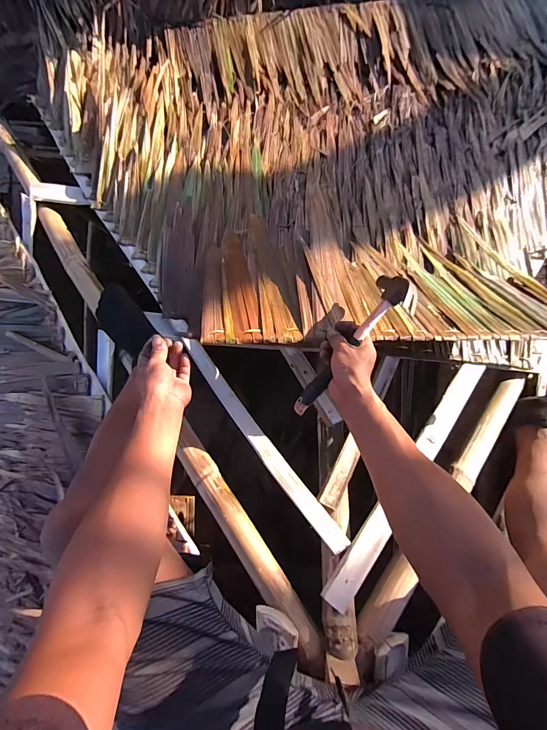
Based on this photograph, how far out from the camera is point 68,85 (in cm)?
119.3

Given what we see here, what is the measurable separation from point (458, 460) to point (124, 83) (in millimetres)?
1550

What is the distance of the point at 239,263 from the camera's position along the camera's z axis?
676mm

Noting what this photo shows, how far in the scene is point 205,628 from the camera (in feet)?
1.282

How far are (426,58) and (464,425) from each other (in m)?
1.415

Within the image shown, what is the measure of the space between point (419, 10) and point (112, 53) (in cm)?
120.7

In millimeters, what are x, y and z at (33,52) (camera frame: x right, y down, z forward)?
(-936, -1219, 1298)

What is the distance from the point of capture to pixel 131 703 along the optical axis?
34.1 cm

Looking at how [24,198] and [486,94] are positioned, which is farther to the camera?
[486,94]

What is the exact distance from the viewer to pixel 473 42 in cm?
128.4

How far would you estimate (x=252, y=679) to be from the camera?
1.278 ft

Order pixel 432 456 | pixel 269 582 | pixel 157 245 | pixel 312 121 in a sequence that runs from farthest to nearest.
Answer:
1. pixel 312 121
2. pixel 157 245
3. pixel 432 456
4. pixel 269 582

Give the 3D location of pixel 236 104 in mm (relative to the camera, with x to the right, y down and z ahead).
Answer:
(-132, -918, 1171)

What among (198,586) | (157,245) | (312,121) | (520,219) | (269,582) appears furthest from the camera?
(312,121)

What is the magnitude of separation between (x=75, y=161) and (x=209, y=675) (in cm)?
134.0

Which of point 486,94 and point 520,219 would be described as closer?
point 520,219

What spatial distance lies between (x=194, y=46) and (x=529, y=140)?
1256mm

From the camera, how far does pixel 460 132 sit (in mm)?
1119

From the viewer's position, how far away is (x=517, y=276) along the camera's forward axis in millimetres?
815

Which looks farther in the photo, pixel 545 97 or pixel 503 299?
pixel 545 97

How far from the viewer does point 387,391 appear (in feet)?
2.342

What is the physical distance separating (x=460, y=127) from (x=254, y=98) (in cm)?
72.4

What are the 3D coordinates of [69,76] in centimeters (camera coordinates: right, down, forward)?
(-74.3, -104.8, 120.9)
